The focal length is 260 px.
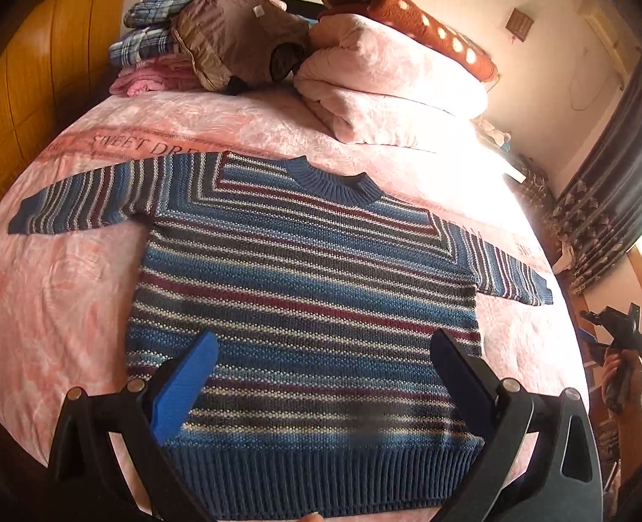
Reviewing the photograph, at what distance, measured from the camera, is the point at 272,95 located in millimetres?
695

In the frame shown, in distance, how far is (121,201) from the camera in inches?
12.28

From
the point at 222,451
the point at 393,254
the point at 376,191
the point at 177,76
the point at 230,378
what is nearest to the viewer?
the point at 222,451

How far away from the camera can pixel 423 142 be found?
687mm

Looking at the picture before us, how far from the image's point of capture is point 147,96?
547mm

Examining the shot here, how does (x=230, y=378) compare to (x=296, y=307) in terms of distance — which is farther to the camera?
(x=296, y=307)

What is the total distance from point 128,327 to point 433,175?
77.5 centimetres

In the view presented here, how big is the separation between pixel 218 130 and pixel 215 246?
34.6 cm

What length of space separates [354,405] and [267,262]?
0.211 meters

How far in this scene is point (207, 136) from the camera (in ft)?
1.580

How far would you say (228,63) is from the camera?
553mm

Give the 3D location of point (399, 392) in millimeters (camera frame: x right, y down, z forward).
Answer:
(98, 164, 279)

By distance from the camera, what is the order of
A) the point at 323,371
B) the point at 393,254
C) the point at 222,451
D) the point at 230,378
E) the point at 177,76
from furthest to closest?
the point at 177,76 → the point at 393,254 → the point at 323,371 → the point at 230,378 → the point at 222,451

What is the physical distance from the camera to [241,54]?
55.4cm

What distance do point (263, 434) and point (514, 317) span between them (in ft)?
1.746

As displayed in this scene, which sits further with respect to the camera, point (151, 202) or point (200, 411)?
point (151, 202)

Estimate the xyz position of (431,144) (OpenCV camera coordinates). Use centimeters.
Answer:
(35.2, -37.2, 70.8)

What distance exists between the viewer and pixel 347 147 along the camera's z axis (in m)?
0.609

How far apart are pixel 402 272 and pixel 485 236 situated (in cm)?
36.4

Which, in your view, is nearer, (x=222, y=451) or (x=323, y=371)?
(x=222, y=451)

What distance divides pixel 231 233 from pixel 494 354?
482 mm

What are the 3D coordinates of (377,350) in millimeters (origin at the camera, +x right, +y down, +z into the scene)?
(72, 114, 310)

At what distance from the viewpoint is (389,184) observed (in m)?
0.565
